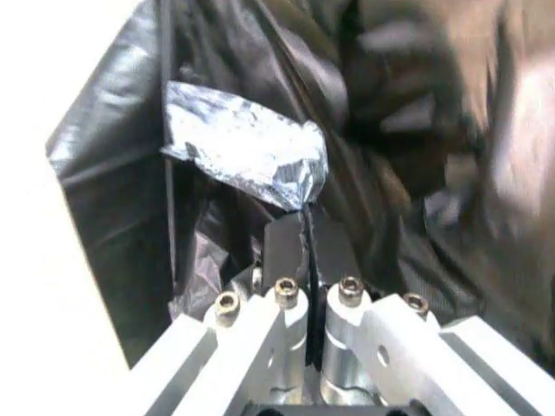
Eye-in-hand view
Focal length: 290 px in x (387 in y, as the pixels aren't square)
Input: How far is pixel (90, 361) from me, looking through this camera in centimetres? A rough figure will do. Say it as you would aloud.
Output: Twenty-one centimetres.
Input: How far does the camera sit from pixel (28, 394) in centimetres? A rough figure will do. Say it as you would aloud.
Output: Nineteen centimetres.
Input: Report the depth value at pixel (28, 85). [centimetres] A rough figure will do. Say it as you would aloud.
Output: Twenty centimetres.
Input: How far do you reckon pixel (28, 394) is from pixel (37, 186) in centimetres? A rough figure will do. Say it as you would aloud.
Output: Eleven centimetres.
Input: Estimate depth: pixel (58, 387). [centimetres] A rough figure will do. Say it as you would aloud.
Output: Twenty centimetres.
